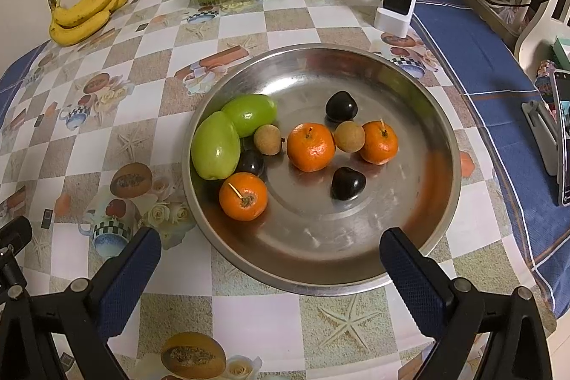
<question>Return the name of the smaller real object: the steel bowl at 313,243 or the green mango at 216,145.</question>
<answer>The green mango</answer>
<question>Which way, left or right, should the green mango be dragged across the image to reach the steel bowl at 313,243?</question>
<answer>Right</answer>
<question>For the green mango to reach the steel bowl at 313,243, which vertical direction in the image does it need to move?</question>
<answer>Down</answer>
